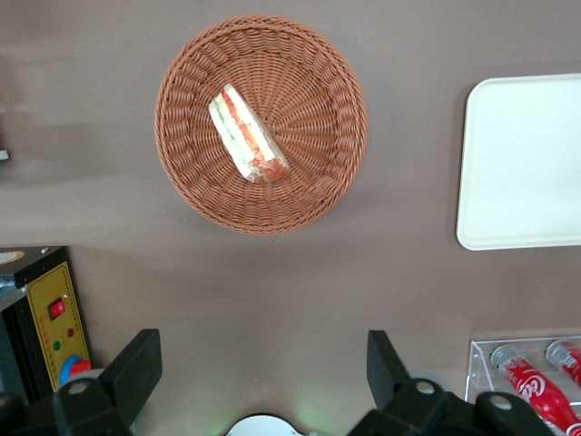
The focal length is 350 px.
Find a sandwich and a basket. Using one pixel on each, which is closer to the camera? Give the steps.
Sandwich: pixel (247, 136), depth ≈ 44.1 cm
Basket: pixel (195, 173), depth ≈ 53.1 cm
Compare the depths: 44.1 < 53.1
Answer: sandwich
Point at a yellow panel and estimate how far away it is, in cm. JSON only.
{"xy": [44, 319], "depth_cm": 51.9}
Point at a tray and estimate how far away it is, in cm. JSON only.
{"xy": [526, 164], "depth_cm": 54.9}
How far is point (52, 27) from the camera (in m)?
0.496
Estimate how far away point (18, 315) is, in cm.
46.8
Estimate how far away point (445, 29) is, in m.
0.497
